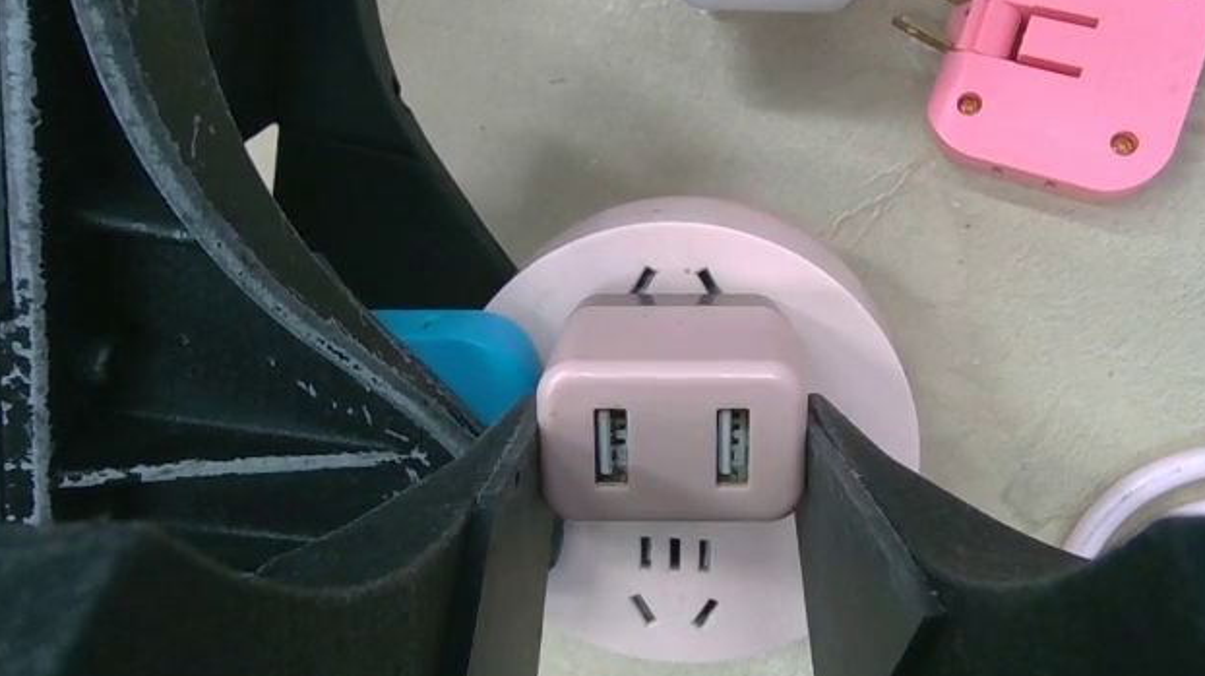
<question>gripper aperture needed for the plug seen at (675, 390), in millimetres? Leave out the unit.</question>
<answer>39</answer>
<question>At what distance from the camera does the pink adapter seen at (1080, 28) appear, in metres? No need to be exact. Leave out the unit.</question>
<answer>0.20</answer>
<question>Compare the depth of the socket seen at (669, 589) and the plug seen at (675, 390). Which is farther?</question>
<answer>socket</answer>
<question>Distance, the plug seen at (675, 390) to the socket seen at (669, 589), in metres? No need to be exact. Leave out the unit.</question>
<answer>0.07</answer>
